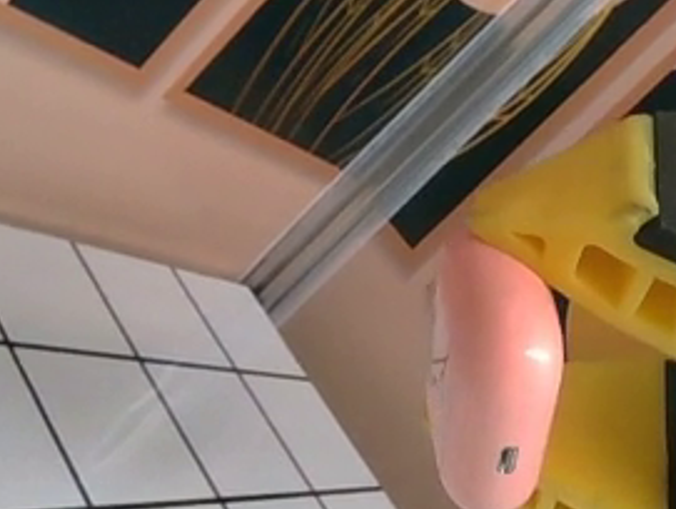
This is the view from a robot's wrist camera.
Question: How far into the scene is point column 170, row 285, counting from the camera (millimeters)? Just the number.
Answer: 686

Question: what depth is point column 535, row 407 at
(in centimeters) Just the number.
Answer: 18.2

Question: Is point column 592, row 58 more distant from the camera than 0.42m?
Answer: Yep.

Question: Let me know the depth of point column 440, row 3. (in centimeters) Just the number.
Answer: 71.6

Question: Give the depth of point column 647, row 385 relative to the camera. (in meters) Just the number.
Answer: 0.249

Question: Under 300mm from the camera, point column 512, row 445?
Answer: Yep.

